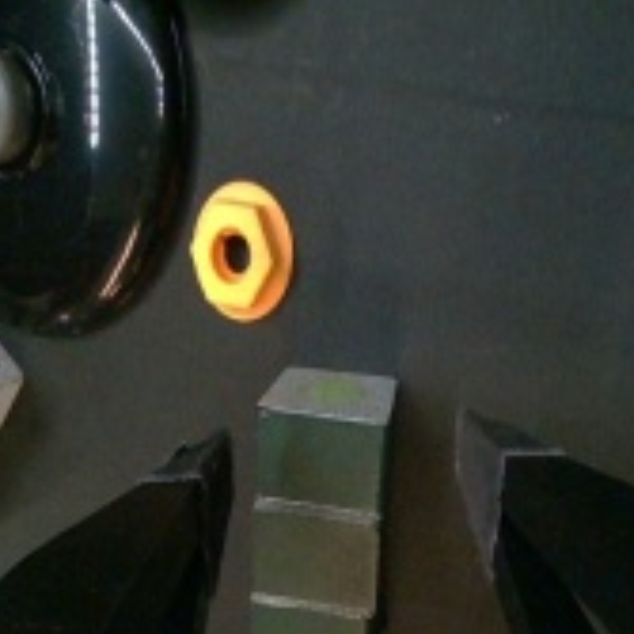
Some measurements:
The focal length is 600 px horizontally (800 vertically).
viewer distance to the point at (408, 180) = 18.4cm
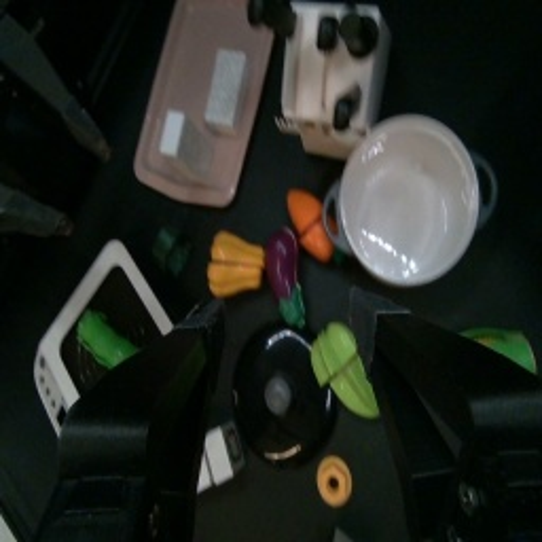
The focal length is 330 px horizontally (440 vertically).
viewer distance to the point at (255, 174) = 40.4cm
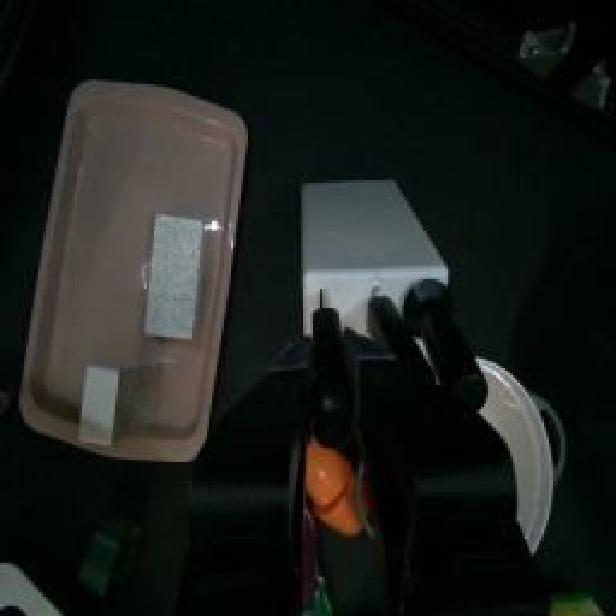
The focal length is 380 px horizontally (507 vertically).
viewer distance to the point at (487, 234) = 32.5cm
